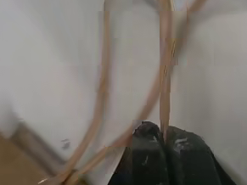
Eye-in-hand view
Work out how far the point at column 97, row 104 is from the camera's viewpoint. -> It's 13.3 centimeters away.
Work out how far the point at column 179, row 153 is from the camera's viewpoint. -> It's 7.4 centimeters away.
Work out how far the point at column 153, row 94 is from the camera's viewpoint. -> It's 11.7 centimeters away.
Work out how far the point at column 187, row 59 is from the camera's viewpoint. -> It's 11.2 centimeters away.
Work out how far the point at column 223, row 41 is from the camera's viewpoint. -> It's 10.6 centimeters away.
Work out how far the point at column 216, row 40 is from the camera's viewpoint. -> It's 10.8 centimeters away.
